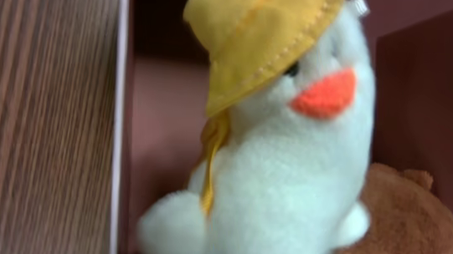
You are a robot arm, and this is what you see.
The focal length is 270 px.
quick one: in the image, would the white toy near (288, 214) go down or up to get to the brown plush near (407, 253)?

down

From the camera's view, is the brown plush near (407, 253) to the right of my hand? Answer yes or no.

yes

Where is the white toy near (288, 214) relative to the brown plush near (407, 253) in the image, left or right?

left

